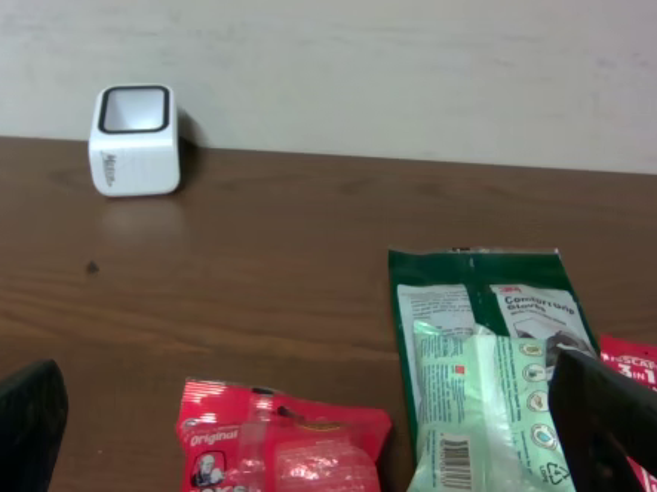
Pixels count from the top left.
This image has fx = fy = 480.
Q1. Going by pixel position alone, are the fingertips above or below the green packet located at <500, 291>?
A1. below

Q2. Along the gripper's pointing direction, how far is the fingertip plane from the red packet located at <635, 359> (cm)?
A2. about 14.6 cm

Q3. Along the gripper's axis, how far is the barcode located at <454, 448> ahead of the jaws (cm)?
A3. about 9.7 cm

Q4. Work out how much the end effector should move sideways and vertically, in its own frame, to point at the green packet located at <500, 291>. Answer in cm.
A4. right: 14.7 cm, down: 12.2 cm

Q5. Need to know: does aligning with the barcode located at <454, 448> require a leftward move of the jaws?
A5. no

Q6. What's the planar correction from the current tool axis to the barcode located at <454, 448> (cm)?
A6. right: 7.6 cm, down: 12.7 cm

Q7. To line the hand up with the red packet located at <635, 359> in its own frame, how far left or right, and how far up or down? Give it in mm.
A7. right: 192 mm, down: 114 mm

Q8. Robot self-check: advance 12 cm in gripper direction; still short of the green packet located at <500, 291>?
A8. yes

